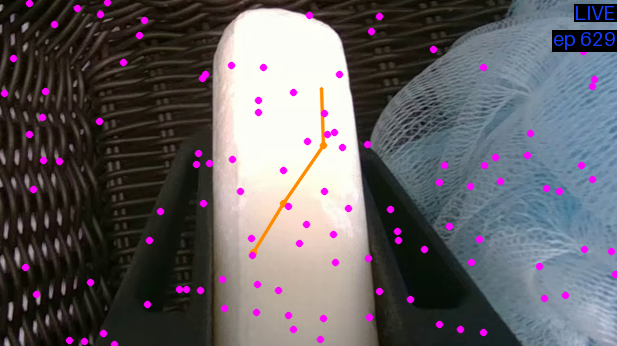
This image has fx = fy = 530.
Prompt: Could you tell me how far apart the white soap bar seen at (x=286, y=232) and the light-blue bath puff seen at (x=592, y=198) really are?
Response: 49 mm

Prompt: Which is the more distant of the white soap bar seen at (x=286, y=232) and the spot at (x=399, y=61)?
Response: The spot at (x=399, y=61)

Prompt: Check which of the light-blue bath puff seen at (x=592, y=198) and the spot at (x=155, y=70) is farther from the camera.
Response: The spot at (x=155, y=70)

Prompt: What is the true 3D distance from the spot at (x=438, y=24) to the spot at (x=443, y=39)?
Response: 6 mm

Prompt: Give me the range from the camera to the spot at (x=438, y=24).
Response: 199 mm

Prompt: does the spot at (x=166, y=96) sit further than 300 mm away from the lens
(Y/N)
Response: N

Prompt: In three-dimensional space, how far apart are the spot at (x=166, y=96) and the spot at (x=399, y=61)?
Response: 87 mm

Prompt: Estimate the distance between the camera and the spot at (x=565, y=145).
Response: 95 mm

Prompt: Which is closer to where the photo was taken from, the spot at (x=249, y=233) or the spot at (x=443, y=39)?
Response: The spot at (x=249, y=233)

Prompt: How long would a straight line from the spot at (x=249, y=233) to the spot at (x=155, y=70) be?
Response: 126 mm

